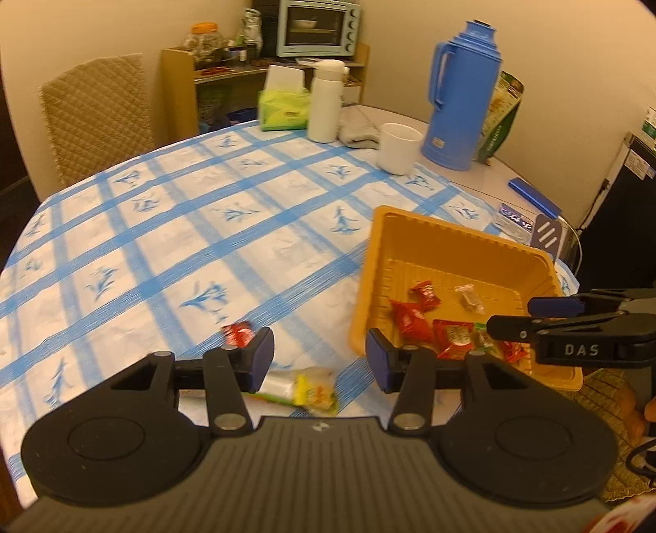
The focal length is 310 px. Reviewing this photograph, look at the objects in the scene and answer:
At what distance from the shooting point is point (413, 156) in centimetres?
54.8

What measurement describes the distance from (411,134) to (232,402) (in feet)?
1.970

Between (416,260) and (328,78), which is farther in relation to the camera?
(328,78)

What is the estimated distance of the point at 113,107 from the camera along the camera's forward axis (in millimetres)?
852

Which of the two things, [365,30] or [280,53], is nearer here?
[280,53]

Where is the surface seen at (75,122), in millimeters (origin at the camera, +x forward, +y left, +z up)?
(763, 900, 503)

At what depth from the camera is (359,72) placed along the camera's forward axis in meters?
1.342

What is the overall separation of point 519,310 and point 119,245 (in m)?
0.584

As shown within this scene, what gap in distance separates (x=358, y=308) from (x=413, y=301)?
0.122 m

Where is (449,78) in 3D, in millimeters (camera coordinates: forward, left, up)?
(526, -276, 387)

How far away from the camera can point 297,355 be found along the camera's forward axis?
0.301 meters

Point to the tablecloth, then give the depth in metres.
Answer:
[164,230], 0.407 metres

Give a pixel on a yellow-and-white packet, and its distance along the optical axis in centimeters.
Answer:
[306, 387], 25.6 centimeters

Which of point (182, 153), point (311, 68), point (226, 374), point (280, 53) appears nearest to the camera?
point (226, 374)

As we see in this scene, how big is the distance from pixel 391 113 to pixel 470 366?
37.43 inches

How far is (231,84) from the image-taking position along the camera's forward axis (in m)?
1.306

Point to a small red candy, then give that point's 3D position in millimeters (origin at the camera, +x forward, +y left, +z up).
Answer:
[237,332], at (293, 83, -73)

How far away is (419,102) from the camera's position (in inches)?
48.15

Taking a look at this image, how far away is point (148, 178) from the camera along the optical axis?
0.498 m

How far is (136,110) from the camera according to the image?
3.042 ft

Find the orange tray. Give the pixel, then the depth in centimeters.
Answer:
(463, 235), 37.0 centimeters
